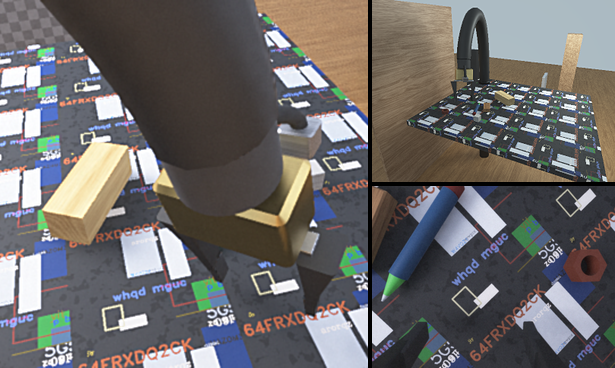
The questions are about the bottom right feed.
In camera coordinates, the marker at (422, 238) has a depth of 13.0 cm.
From the lens, the nut at (592, 264) is about 15.8 cm away.
The point at (584, 336) is at a depth of 16.5 cm.
Looking through the camera, the point at (593, 262) is about 15.6 cm away.
The point at (485, 257) and the point at (403, 225) are 8.4 cm apart.
